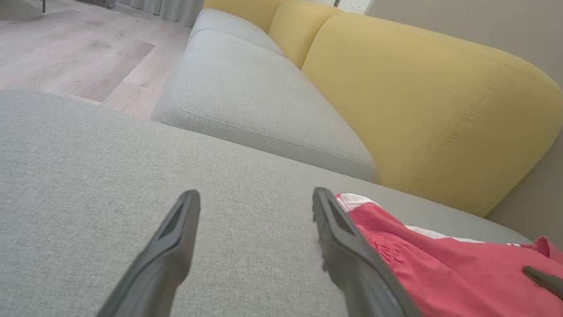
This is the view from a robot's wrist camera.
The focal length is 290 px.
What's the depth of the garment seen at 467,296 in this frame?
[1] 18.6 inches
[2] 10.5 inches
[2]
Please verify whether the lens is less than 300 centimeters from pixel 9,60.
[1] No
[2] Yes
[2]
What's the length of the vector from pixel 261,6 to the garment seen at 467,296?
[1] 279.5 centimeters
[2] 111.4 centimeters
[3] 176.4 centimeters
[1]
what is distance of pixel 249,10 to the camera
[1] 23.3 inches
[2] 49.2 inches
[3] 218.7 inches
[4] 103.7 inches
[4]
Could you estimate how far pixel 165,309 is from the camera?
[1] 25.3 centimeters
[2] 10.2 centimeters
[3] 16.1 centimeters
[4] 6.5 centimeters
[4]
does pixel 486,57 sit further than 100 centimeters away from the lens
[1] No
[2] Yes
[1]
